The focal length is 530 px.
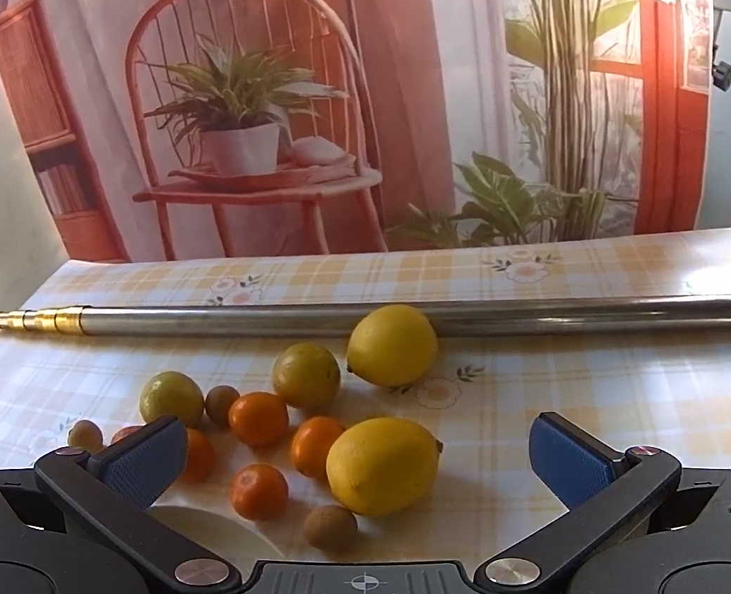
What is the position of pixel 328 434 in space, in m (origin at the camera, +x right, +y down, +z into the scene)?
(-0.022, 0.082, 0.308)

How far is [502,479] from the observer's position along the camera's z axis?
294 mm

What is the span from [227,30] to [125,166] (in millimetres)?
340

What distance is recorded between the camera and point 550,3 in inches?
22.83

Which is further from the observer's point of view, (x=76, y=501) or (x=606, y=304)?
(x=606, y=304)

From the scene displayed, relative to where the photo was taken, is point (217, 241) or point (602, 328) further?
point (217, 241)

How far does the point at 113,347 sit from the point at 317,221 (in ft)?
1.53

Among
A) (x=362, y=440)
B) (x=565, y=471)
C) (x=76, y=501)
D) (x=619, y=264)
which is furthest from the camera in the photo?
(x=619, y=264)

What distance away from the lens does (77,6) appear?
0.70 m

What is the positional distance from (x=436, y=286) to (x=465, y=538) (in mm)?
250

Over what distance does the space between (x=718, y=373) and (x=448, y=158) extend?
1.744 feet

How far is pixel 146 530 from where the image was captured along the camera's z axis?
0.07 m

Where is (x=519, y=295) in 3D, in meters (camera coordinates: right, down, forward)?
(0.131, -0.001, 0.439)

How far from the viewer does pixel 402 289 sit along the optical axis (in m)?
0.48

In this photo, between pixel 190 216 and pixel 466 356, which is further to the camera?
pixel 190 216

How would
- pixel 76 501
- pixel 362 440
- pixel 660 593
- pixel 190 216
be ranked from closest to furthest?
pixel 660 593 → pixel 76 501 → pixel 362 440 → pixel 190 216

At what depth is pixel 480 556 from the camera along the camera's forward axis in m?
0.26

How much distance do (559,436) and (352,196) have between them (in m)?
0.74

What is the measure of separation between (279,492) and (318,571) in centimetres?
24.5

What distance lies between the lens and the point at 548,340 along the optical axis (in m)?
0.38

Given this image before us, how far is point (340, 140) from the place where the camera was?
78.2 cm

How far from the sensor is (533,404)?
33.7 centimetres

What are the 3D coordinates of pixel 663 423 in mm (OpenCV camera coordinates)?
(193, 82, 297)
